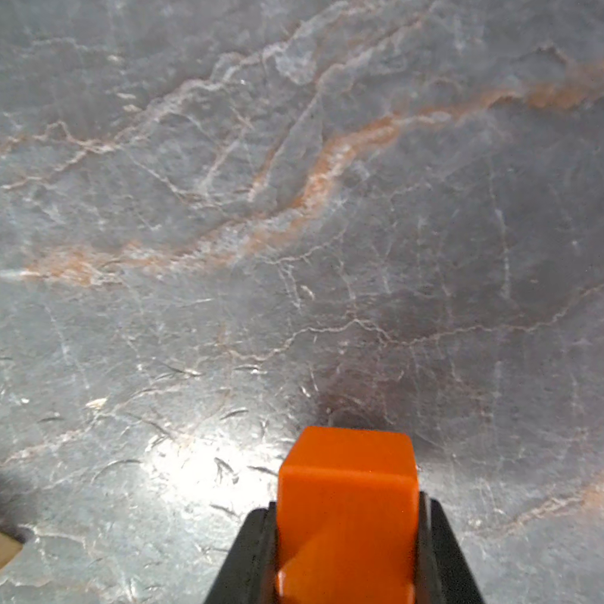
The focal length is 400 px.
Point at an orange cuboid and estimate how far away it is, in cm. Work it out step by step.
Position in the image: (349, 483)
Edges: (278, 554), (414, 557)
Span in pixels = √((414 − 278)² + (557 − 554)²) = 136 px
Physical span ≈ 2.8 cm
Distance from the camera = focal length × physical span ÷ span in pixels = 400 × 2.8 ÷ 136 = 8.2 cm
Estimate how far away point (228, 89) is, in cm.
10.6
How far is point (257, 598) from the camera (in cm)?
7.3
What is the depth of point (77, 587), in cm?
13.7
